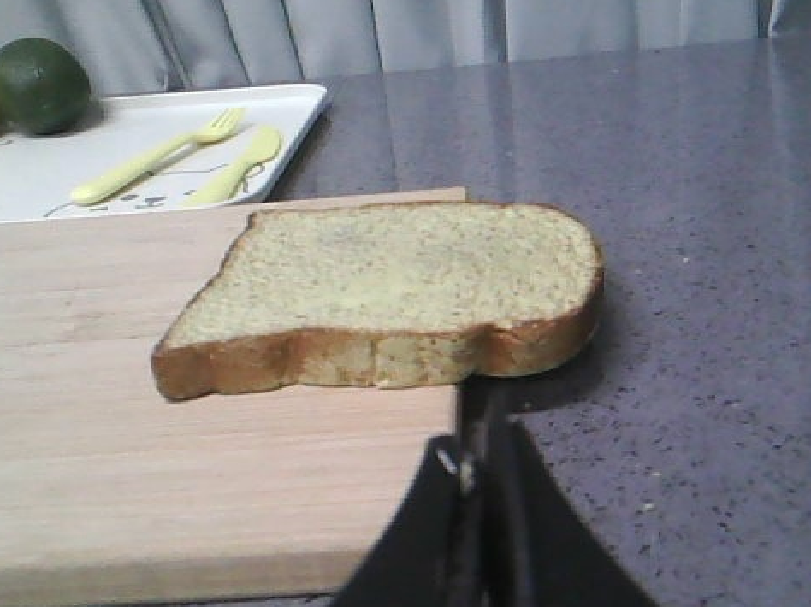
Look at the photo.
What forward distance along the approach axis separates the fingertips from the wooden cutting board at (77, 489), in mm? 98 mm
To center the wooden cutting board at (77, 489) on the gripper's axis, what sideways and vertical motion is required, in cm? 11.0 cm to the left and 6.9 cm down
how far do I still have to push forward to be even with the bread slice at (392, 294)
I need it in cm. 16.4 cm
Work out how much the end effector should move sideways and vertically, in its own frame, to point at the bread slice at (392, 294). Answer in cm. 2.9 cm to the left and 3.8 cm down
